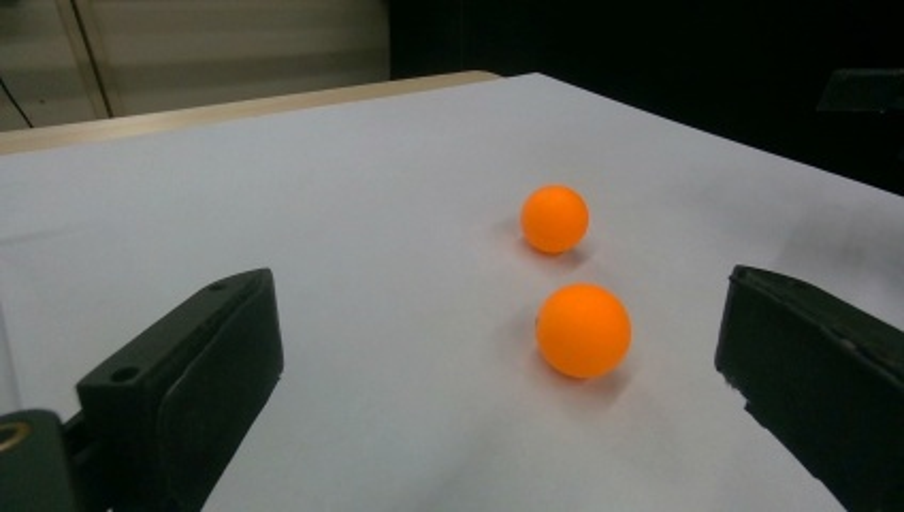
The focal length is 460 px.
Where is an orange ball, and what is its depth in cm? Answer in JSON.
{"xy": [583, 316], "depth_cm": 18.6}
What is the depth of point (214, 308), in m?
0.070
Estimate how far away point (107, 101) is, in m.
1.240
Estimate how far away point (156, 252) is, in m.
0.242
